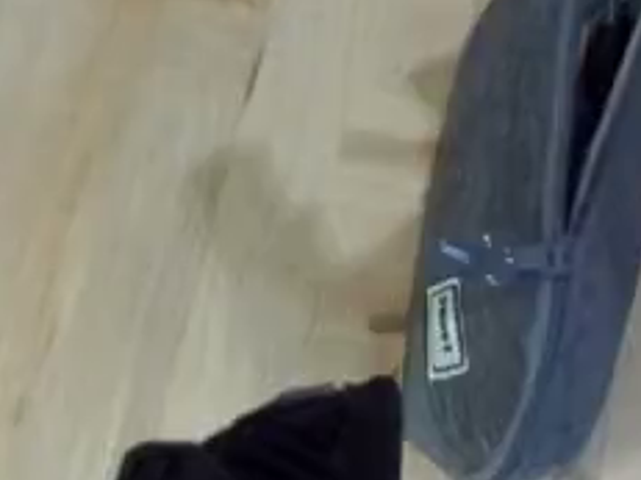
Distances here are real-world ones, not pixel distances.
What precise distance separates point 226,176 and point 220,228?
0.024 metres

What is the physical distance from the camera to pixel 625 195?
36.1cm

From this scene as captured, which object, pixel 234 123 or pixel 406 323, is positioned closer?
pixel 406 323

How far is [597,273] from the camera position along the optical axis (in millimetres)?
354

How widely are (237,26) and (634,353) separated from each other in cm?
23.0

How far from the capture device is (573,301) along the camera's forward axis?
0.340m

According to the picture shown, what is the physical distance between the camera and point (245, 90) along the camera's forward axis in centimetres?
46.1

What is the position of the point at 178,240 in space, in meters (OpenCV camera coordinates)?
(-0.059, 0.001, 0.436)

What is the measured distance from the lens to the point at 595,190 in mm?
348

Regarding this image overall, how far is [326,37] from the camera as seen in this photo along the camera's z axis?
0.473 meters

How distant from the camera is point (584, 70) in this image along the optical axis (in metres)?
0.392

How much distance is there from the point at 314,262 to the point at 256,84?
87 millimetres

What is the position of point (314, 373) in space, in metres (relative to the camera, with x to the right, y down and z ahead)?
(-0.002, 0.056, 0.419)

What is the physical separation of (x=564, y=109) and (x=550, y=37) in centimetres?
3.1

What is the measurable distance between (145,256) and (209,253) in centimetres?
2.6

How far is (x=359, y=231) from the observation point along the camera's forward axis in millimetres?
441

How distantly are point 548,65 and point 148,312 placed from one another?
0.189 meters

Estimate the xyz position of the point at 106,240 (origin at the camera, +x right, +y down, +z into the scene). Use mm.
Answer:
(-89, 1, 434)

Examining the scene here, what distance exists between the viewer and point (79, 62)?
1.514 ft
